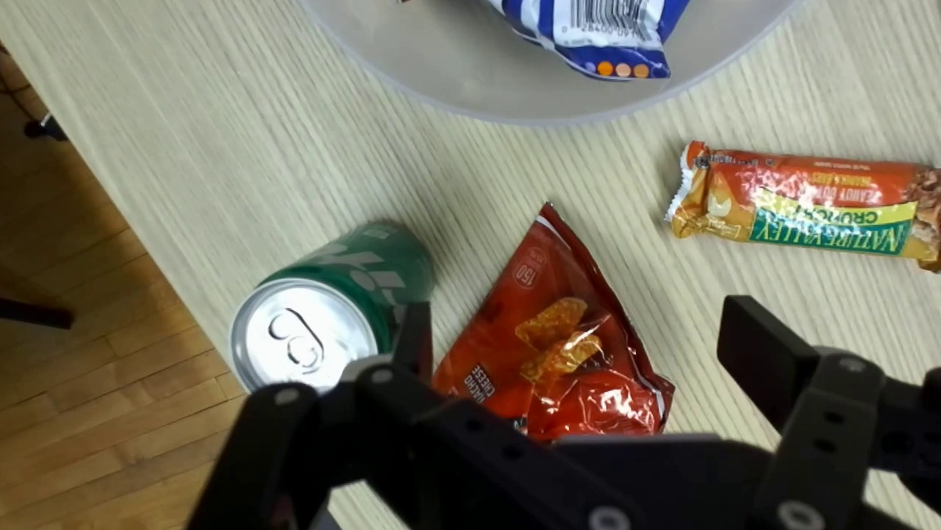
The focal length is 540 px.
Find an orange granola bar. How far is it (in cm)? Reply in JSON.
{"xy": [808, 207], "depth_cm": 23.6}
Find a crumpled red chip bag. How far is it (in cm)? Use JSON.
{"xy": [551, 346], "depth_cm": 22.4}
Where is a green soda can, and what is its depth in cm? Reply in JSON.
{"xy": [367, 271], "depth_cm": 20.3}
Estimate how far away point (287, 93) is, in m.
0.27
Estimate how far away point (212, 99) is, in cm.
27.3
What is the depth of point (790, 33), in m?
0.24
